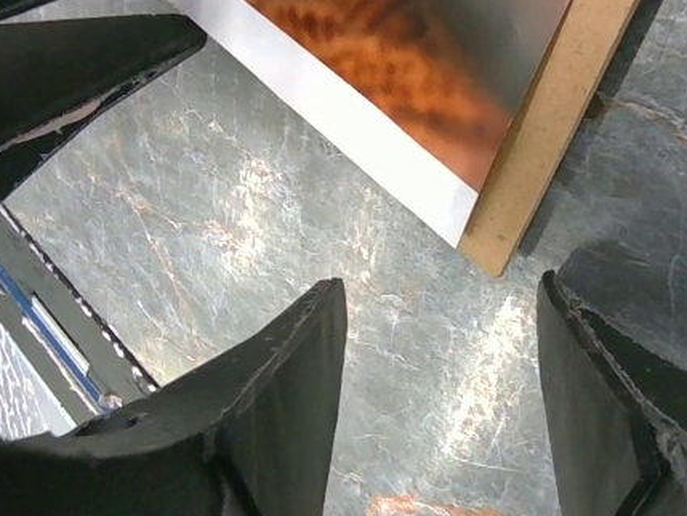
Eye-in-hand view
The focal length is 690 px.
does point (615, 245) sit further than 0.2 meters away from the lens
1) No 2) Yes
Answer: 1
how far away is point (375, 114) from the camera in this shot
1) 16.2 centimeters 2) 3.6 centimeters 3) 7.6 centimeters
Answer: 1
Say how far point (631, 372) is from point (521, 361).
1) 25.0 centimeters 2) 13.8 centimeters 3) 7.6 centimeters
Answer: 3
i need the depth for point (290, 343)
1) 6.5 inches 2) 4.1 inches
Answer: 2
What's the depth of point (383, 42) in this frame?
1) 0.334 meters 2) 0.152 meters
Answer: 2
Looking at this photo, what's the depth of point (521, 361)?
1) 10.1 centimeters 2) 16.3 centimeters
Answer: 2
